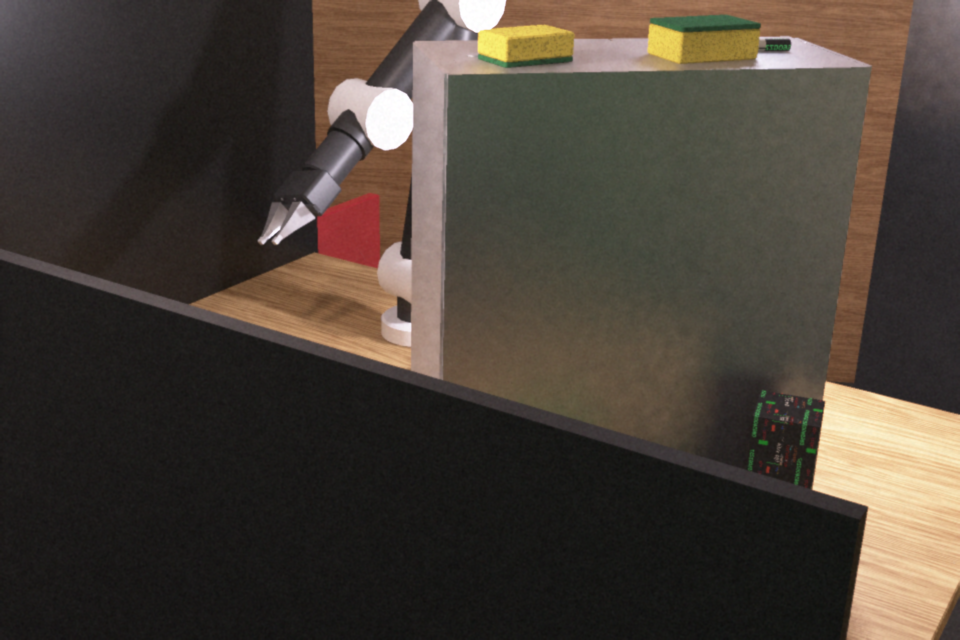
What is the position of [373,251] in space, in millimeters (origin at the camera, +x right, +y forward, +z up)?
(-282, 3291, 181)

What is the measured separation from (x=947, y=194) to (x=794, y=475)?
2.26 metres

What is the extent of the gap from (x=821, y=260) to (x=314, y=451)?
2.309 feet

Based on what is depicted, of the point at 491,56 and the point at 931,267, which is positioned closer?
the point at 491,56

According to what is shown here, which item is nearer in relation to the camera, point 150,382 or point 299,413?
point 299,413

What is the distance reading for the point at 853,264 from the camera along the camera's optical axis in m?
4.01

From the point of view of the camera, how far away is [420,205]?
146.2 centimetres

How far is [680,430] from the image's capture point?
1509 millimetres

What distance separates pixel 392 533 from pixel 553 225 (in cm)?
46.4

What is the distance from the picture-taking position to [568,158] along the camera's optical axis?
134.3cm

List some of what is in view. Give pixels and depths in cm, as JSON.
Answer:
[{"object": "battery", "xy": [774, 45], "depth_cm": 145.2}]

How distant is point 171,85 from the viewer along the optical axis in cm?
205.7

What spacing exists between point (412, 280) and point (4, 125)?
693 mm

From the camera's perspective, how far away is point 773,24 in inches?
147.99

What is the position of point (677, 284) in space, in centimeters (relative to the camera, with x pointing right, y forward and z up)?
(22.7, 143.2, 4.1)

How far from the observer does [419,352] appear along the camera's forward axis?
1.53 metres

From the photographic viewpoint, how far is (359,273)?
238.2 centimetres

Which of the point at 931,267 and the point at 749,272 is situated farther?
the point at 931,267
